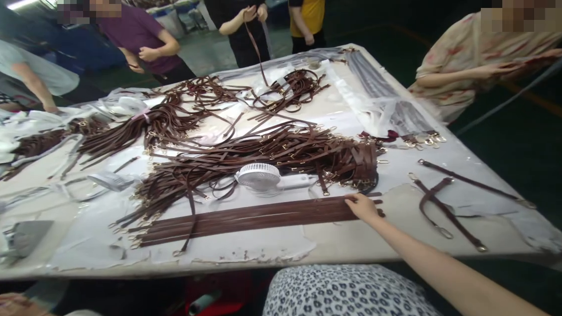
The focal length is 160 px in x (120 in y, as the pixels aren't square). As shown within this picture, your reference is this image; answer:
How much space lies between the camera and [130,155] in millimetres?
1096

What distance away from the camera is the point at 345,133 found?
86.5 centimetres

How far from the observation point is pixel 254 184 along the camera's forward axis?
25.22 inches

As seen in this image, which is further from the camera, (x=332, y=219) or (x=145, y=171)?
(x=145, y=171)

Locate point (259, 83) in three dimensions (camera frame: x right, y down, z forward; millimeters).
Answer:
(-161, -741, 1215)

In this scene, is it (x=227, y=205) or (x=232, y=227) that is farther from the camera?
(x=227, y=205)

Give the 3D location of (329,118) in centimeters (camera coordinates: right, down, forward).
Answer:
(28.4, -30.5, 95.1)

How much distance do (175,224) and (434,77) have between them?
1763 millimetres

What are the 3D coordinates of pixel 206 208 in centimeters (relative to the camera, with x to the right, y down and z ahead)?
(-35.4, 31.8, 71.4)

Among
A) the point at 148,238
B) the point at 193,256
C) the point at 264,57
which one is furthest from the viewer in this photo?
the point at 264,57

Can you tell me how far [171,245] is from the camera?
2.073 feet

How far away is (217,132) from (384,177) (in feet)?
3.256

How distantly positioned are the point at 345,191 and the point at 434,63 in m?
1.063

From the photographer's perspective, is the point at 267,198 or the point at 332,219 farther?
the point at 267,198

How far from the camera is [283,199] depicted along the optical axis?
2.238 ft

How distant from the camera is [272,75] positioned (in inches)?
50.11

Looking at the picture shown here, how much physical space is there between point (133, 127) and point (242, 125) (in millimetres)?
885

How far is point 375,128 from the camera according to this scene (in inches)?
33.05

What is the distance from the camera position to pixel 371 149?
0.733m

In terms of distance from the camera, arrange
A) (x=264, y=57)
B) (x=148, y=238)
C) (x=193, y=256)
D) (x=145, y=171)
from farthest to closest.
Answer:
(x=264, y=57)
(x=145, y=171)
(x=148, y=238)
(x=193, y=256)

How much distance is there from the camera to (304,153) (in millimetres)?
742

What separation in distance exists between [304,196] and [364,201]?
0.240m

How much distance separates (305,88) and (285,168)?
0.814 meters
